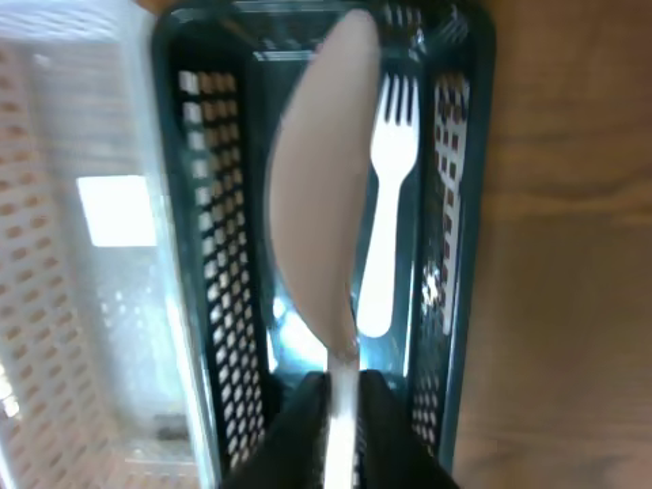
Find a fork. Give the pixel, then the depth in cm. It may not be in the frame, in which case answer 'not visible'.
383,177, 25.4 centimeters
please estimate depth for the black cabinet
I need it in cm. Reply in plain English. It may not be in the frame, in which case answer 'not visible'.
not visible
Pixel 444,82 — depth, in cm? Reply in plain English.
The range from the camera to pixel 444,82 is 19.9 centimeters.
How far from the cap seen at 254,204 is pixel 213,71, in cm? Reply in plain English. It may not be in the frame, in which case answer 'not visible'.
not visible
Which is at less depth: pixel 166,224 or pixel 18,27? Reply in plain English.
Between pixel 166,224 and pixel 18,27, the one more in the foreground is pixel 166,224.
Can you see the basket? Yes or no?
Yes
